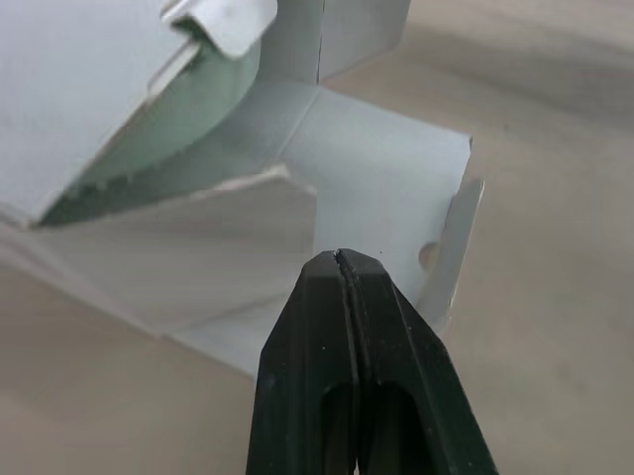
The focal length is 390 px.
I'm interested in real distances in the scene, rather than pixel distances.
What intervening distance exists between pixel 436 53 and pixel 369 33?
0.044 m

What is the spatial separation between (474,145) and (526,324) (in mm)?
92

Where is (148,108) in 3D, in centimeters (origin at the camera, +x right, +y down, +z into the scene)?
(-3.6, -2.7, 8.1)

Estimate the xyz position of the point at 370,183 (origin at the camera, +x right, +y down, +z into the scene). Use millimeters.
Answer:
(23, -24, 179)

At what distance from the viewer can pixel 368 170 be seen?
183mm

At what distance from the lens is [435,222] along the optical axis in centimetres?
17.0

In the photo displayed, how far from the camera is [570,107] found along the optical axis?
215mm

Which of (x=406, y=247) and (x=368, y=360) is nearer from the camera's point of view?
(x=368, y=360)

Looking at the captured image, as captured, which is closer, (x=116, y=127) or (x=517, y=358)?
(x=116, y=127)

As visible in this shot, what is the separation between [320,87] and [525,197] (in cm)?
11.7

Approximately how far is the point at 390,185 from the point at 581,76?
5.95 inches

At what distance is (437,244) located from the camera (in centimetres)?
16.3

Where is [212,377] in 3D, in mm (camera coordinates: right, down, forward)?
(-35, 46, 127)

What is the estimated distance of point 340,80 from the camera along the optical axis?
8.37 inches

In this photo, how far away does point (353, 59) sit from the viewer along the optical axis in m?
0.218

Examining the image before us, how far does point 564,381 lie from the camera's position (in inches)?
5.38

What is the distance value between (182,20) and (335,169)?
102 millimetres

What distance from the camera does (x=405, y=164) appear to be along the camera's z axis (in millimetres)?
186

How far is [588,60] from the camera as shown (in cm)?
23.8

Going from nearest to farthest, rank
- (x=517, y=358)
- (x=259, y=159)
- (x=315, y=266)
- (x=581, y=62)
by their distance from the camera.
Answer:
(x=315, y=266) < (x=517, y=358) < (x=259, y=159) < (x=581, y=62)

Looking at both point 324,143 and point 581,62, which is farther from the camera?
point 581,62

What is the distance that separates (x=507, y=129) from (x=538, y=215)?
0.179 ft

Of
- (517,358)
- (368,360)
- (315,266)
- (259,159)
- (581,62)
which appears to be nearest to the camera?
(368,360)
